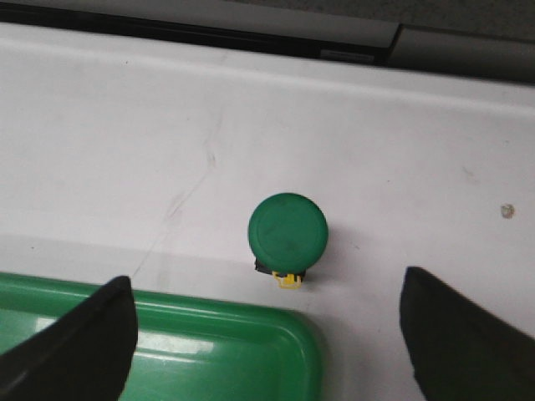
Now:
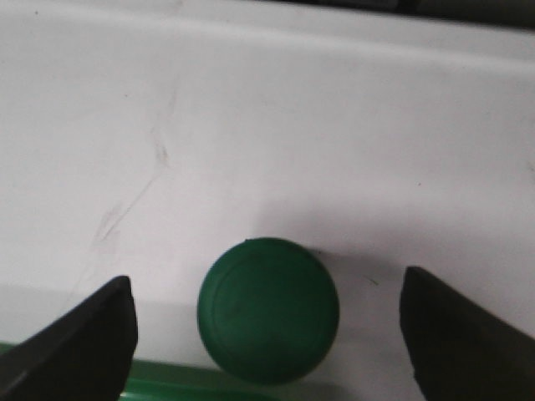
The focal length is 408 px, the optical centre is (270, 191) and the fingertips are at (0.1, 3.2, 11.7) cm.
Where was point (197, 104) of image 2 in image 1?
[236, 125]
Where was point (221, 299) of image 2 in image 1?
[261, 224]
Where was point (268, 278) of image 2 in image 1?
[288, 213]
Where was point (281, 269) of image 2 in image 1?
[295, 208]
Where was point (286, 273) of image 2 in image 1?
[298, 211]
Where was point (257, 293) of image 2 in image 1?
[281, 221]
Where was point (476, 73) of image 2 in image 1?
[428, 107]
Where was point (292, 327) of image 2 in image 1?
[301, 238]
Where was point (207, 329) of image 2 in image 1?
[255, 241]
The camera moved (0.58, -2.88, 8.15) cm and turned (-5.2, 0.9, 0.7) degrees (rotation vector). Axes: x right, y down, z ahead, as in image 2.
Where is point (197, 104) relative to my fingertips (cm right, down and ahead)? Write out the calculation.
Match in image 1: (236, 125)
Lens distortion: small
Corrected for the turn = (236, 125) rotated by (5.2, -0.9, -0.7) degrees = (228, 87)
Shift in x = 228 - 197 = 31 px
Pixels from centre = 228 - 270 = -42 px
Depth = (focal length × move right - pixels from centre × move ahead) / shift = (408 × 0.58 - (-42) × 8.15) / 31 = (236.64 - (-342.3)) / 31 = 578.94 / 31 = 18.7 cm
Right of the camera = (x - centre x) × depth / focal length = (197 - 270) × 18.7 / 408 = -3.3 cm
Down from the camera = (y - centre y) × depth / focal length = (104 - 191) × 18.7 / 408 = -4.0 cm
From the fingertips = (right, down, depth) - fingertips = (-3.3, -4.0, 18.7) - (0.1, 3.2, 11.7) = (-3.4, -7.2, 7.0) cm
Would closing now pinch that exact spot? no
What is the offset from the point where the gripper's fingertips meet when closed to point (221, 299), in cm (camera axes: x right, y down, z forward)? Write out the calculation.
Match in image 1: (261, 224)
Lens distortion: small
Corrected for the turn = (261, 224) rotated by (5.2, -0.9, -0.7) degrees = (255, 187)
Shift in y = 187 - 299 = -112 px
Pixels from centre = 187 - 191 = -4 px
Depth = (focal length × move down - pixels from centre × move ahead) / shift = (408 × (-2.88) - (-4) × 8.15) / (-112) = (-1175.04 - (-32.6)) / (-112) = -1142.44 / (-112) = 10.2 cm
Right of the camera = (x - centre x) × depth / focal length = (221 - 270) × 10.2 / 408 = -1.2 cm
Down from the camera = (y - centre y) × depth / focal length = (299 - 191) × 10.2 / 408 = 2.7 cm
From the fingertips = (right, down, depth) - fingertips = (-1.2, 2.7, 10.2) - (0.1, 3.2, 11.7) = (-1.3, -0.5, -1.5) cm
Would closing now pinch that exact spot? yes
